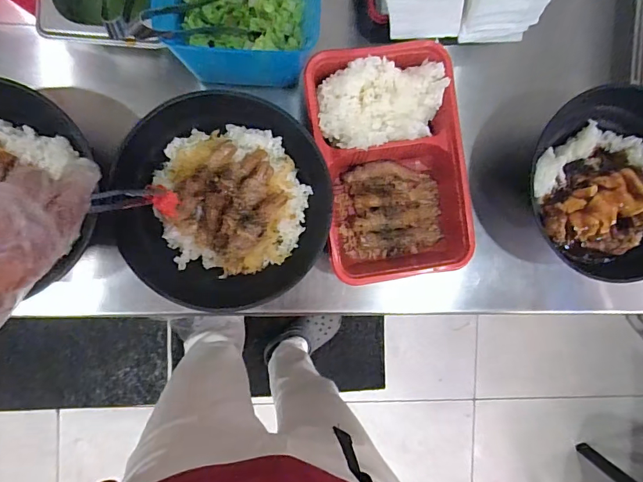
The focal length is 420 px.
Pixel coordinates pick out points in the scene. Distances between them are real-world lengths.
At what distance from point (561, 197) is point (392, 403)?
99.0 centimetres

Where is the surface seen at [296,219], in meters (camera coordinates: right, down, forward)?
(-0.022, -0.019, 0.384)

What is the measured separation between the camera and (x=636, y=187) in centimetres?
41.6

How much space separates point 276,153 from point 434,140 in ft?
0.505

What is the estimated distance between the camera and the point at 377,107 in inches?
15.71

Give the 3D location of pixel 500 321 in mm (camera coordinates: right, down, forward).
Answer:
(568, 255, 1338)

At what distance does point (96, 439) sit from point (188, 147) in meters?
1.138

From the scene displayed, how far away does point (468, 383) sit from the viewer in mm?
1294

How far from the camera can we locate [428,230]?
44.2cm

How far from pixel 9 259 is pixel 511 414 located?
1.435m

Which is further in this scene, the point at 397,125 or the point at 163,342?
the point at 163,342

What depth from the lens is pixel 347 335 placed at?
1241 millimetres

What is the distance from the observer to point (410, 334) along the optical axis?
1.261 m

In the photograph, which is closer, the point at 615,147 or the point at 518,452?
the point at 615,147

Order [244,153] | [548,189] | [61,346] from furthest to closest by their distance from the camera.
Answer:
1. [61,346]
2. [548,189]
3. [244,153]

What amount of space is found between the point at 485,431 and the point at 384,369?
14.95 inches

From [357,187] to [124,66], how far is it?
0.276m

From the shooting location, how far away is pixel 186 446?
0.452m

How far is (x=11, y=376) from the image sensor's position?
44.44 inches

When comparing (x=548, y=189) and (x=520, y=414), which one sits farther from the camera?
(x=520, y=414)

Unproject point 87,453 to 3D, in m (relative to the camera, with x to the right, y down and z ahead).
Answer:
(-0.644, 0.585, 1.163)

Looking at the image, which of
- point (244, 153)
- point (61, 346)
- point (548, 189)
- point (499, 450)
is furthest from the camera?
point (499, 450)

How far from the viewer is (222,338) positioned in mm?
776
